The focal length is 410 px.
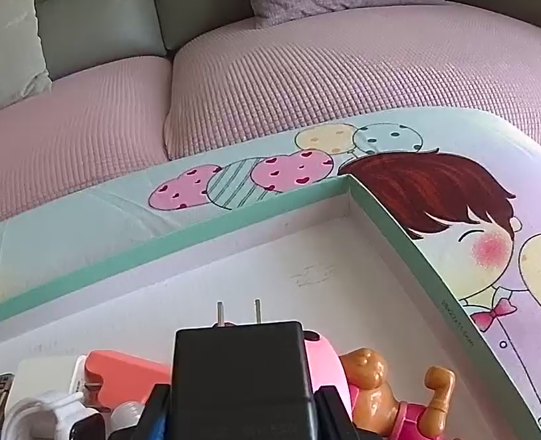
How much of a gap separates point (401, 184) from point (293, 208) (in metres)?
0.083

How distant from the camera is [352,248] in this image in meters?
0.237

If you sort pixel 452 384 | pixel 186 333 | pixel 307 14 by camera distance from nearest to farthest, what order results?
1. pixel 186 333
2. pixel 452 384
3. pixel 307 14

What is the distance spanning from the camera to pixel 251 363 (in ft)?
0.342

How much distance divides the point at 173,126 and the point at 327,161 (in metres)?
0.257

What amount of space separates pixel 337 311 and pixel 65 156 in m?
0.391

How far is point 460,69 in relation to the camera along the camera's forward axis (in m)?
0.457

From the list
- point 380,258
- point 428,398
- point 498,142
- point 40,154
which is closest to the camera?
point 428,398

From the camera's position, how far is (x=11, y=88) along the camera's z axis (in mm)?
664

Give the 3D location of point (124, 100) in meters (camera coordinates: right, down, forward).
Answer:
(-0.209, -0.182, 0.561)

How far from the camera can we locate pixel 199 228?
0.773 feet

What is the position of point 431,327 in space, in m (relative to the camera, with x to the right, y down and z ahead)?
(0.080, 0.051, 0.187)

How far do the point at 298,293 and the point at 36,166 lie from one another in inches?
15.34

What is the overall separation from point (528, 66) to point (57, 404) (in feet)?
2.105

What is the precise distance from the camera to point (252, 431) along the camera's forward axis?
3.57 inches

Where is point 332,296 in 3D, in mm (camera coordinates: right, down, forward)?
(33, 40, 214)

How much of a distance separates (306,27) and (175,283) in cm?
54.8

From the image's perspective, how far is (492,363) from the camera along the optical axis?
14.4 cm

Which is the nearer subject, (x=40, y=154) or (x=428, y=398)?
(x=428, y=398)

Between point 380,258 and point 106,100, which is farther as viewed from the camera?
point 106,100

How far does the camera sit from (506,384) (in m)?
0.136

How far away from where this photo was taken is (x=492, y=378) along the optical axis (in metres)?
0.145

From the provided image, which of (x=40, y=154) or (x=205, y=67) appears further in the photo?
(x=205, y=67)
